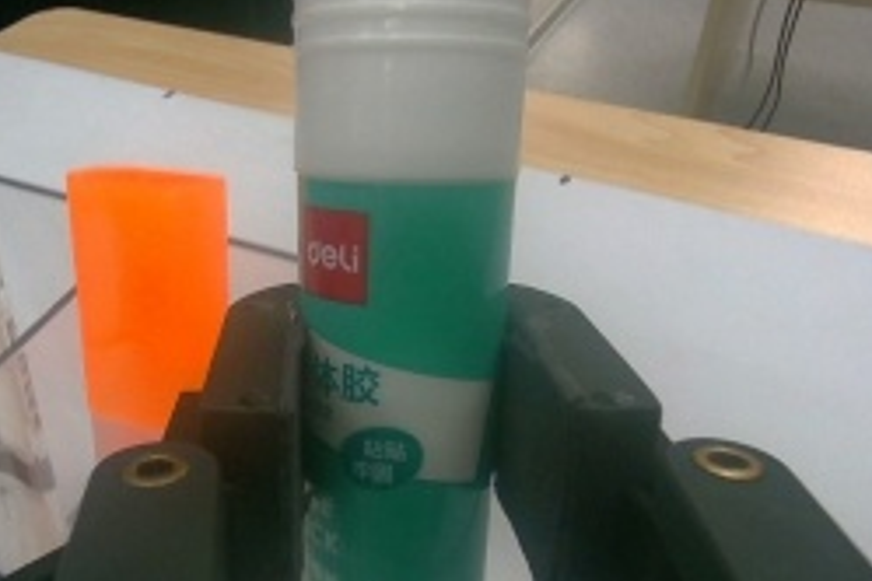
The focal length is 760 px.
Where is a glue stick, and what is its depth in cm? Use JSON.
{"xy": [407, 1], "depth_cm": 7.9}
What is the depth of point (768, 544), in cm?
6.1
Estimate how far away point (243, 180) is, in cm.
32.1
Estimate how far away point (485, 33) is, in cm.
8.1
